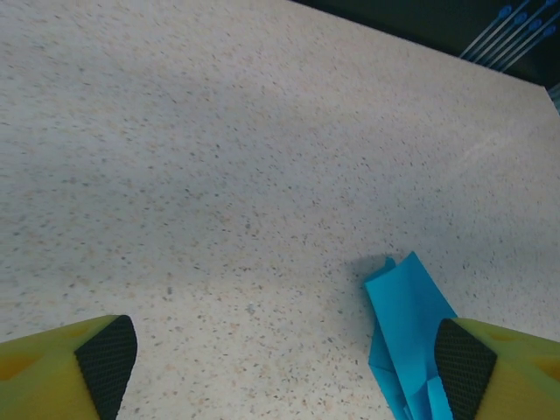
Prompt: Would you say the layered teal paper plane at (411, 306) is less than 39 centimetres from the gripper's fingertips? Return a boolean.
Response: True

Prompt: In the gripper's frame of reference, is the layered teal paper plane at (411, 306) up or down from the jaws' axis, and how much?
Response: Down 14.9 centimetres

